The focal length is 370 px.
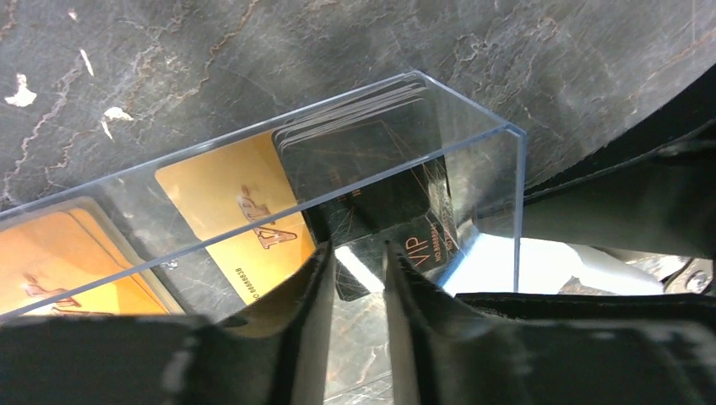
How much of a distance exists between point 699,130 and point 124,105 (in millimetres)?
165

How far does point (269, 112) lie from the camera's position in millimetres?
138

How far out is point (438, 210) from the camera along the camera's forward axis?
161 millimetres

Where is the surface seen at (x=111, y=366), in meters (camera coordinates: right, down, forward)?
(-0.022, 0.014, 0.031)

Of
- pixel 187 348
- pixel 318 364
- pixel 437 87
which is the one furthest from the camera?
pixel 437 87

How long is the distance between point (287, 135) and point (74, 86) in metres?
0.069

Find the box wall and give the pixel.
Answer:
(474, 135)

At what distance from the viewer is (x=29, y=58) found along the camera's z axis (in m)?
0.109

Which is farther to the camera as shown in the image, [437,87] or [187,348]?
[437,87]

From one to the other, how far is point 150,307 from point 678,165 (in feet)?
0.633

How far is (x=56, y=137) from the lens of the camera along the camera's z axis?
0.122m

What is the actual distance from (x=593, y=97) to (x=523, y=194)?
0.086 metres

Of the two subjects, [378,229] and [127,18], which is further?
[378,229]

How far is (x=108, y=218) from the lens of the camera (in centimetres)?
14.3

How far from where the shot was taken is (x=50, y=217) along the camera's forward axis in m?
0.136

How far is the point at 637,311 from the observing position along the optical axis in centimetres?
8.0

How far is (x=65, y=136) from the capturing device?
0.402 feet

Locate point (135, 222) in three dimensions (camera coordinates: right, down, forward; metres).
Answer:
(-0.092, 0.007, 0.147)
